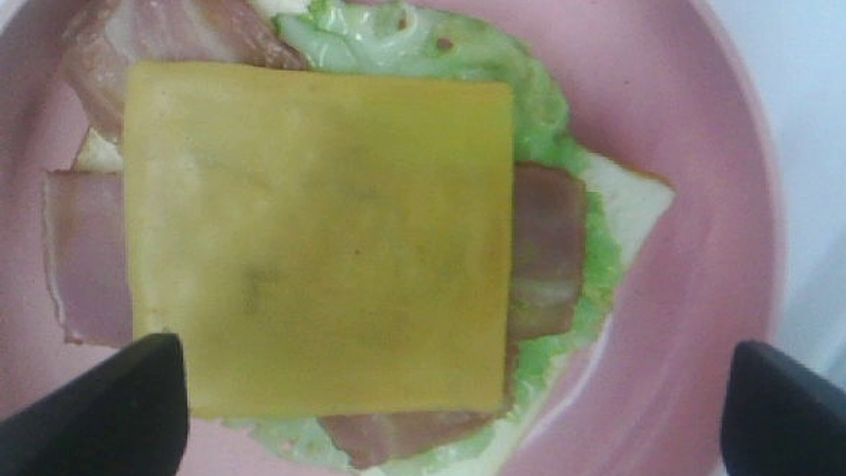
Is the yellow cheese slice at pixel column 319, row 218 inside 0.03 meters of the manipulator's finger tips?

No

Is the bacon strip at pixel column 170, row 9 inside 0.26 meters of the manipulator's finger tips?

Yes

